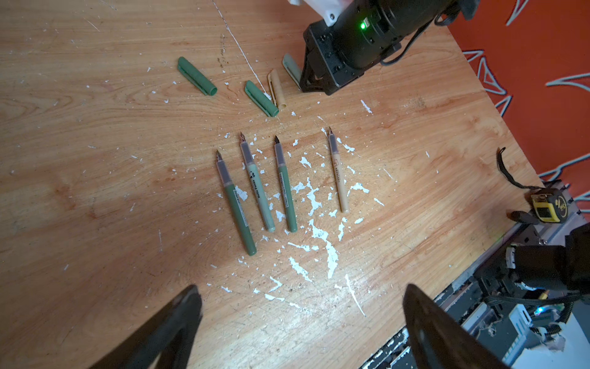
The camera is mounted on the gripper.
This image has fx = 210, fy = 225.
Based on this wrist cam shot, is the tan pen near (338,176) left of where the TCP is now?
No
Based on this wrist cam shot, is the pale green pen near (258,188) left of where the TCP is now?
Yes
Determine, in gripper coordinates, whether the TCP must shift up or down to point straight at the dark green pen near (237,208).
down
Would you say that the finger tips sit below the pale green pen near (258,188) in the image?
Yes
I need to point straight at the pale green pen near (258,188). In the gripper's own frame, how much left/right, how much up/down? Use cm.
left: 4.8; down: 3.7
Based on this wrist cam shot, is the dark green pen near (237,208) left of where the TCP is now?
Yes
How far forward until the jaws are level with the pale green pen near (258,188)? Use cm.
16.0
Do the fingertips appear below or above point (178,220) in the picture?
Below
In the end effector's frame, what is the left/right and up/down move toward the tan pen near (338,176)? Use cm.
right: 5.7; down: 4.2
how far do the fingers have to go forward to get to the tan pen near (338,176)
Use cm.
20.2
